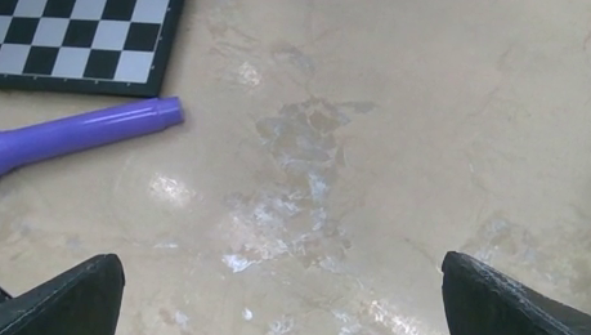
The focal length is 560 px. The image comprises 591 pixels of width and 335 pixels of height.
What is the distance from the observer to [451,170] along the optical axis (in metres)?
0.51

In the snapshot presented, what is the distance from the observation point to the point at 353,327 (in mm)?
463

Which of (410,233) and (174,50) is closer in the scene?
(410,233)

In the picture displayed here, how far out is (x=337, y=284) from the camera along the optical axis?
0.48 m

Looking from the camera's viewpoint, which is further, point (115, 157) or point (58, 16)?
point (58, 16)

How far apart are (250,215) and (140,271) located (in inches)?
4.42

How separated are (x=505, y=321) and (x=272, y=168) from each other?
1.397 ft

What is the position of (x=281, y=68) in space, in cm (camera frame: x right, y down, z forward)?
(-1.5, -9.9, 57.0)

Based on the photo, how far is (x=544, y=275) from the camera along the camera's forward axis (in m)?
0.46

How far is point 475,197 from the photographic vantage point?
0.49m

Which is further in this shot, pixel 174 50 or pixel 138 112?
pixel 174 50

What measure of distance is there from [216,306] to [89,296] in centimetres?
37.2

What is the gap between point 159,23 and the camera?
0.58 m

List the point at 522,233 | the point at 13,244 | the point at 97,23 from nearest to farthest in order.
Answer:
the point at 522,233 < the point at 13,244 < the point at 97,23

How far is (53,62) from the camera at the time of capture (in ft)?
1.92

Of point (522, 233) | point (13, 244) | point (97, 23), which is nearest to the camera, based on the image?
point (522, 233)

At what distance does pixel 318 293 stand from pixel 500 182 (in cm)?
18.7

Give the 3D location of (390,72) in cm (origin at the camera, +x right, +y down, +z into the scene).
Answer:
(9.2, -9.2, 55.2)

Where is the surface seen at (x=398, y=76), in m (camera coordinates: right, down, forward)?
(0.099, -0.087, 0.549)

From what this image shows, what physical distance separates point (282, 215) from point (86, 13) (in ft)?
1.03

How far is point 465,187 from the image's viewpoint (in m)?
0.50

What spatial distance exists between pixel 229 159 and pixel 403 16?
0.749ft

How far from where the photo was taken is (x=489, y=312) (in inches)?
4.51
